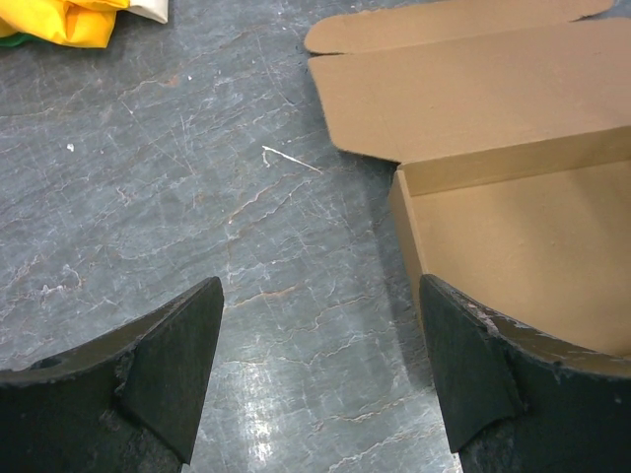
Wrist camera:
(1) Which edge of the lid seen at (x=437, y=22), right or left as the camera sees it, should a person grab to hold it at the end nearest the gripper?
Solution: Left
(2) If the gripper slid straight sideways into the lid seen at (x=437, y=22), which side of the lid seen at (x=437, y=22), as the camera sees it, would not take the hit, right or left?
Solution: Right
